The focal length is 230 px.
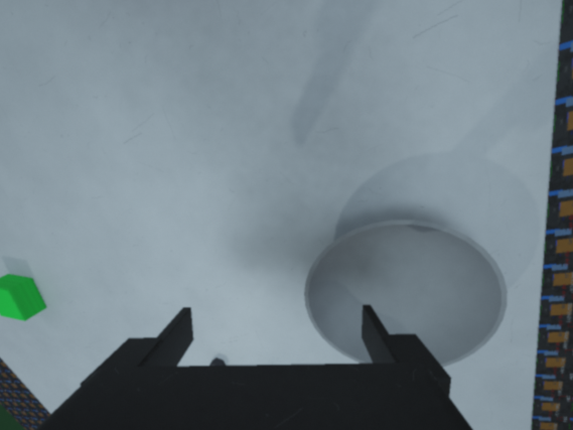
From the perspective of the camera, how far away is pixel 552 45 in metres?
0.113

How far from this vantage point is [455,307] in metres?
0.164

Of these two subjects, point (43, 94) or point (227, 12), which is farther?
point (43, 94)

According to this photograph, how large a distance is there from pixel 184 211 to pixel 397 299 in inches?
7.61

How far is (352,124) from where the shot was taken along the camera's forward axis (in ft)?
0.487

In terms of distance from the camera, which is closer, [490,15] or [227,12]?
[490,15]

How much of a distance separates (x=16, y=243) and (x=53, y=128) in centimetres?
16.9

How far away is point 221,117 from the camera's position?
0.551 feet

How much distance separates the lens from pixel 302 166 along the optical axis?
0.545 feet

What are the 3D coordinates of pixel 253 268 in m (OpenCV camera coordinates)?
(-0.029, 0.049, 0.210)

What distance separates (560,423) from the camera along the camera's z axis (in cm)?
119.1

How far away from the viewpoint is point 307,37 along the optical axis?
0.138m

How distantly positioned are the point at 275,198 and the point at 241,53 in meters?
0.098

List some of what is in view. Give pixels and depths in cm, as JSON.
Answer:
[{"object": "block", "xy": [15, 296], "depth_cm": 28.1}, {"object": "bowl", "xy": [407, 288], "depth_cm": 17.6}]

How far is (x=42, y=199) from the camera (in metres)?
0.242

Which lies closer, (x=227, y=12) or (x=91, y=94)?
(x=227, y=12)

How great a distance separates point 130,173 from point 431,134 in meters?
0.234

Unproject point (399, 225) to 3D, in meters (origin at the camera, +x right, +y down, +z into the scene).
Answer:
(0.070, 0.006, 0.138)
